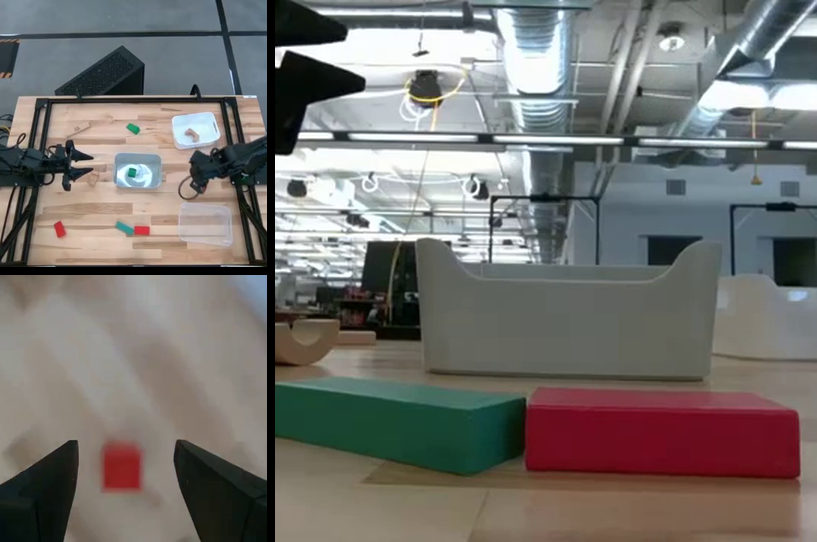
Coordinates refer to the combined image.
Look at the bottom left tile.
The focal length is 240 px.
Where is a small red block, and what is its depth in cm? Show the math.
Location: (122, 465)
Endpoints: (122, 440), (122, 491)
Span in pixels = 491 - 440 = 51 px
Physical span ≈ 4.1 cm
Distance = focal length * physical span / span in pixels = 240 * 4.1 / 51 = 19.3 cm
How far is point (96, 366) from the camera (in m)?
0.194
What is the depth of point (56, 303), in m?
0.189
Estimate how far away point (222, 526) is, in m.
0.069
